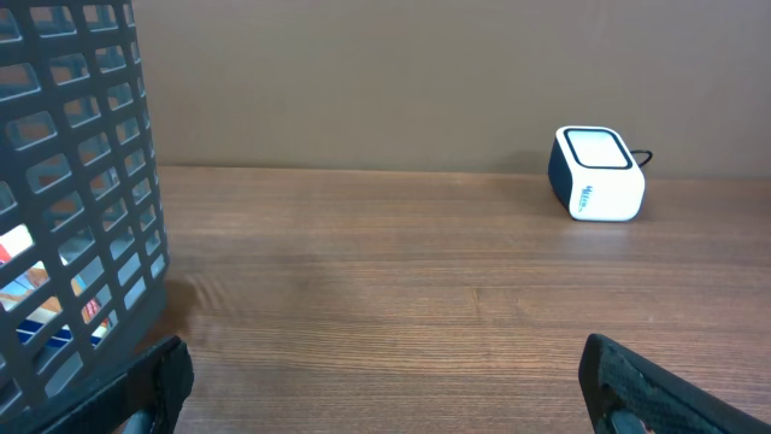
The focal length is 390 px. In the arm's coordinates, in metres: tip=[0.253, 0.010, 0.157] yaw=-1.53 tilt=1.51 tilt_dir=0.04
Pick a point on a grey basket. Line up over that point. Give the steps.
Grey basket: pixel (78, 176)
Where the gripper would land: below the image
Error right in the image: about -0.174 m
Error up in the image: about 0.137 m
Image right, in the arm's axes = (cos(yaw), sin(yaw)) = (cos(-1.53), sin(-1.53)) = (0.041, -0.999)
Image up, in the arm's axes = (-sin(yaw), cos(yaw)) = (0.999, 0.041)
Move = error right * image right + error up * image up = -0.174 * (0.041, -0.999) + 0.137 * (0.999, 0.041) = (0.130, 0.179) m
Goal = tip + move = (0.253, 0.010) + (0.130, 0.179) = (0.383, 0.189) m
Length of the move = sqrt(0.130^2 + 0.179^2) = 0.221 m
Lined up before the move (within 0.02 m)? 0.221 >= 0.02, so no
